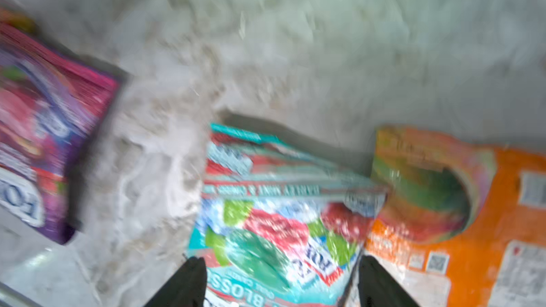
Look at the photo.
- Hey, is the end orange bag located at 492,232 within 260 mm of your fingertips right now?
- yep
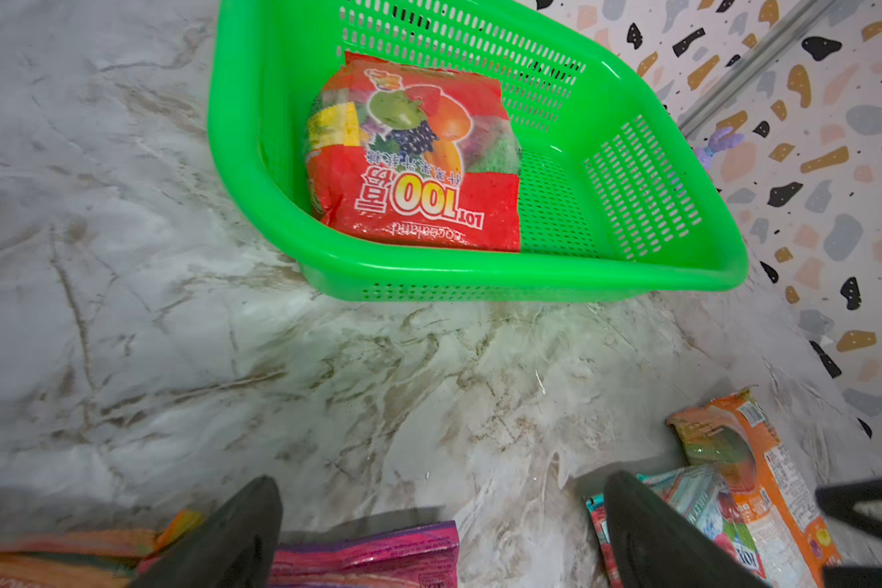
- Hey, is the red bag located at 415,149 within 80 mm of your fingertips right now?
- nope
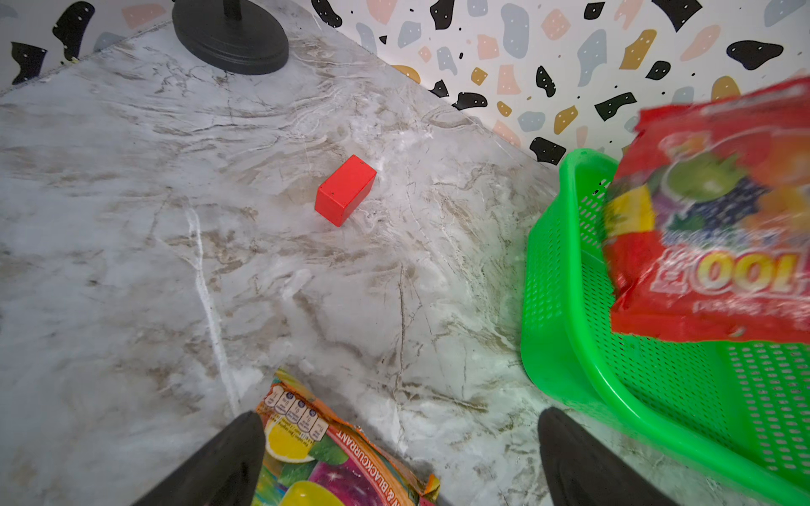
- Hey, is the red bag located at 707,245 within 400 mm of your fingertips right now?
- yep
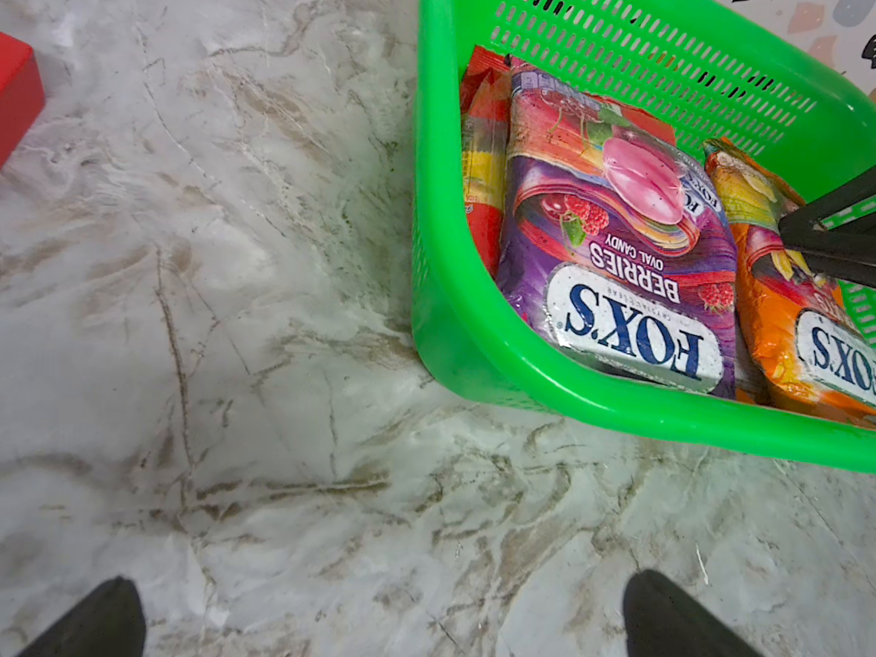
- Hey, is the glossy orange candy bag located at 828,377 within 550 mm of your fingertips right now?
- yep
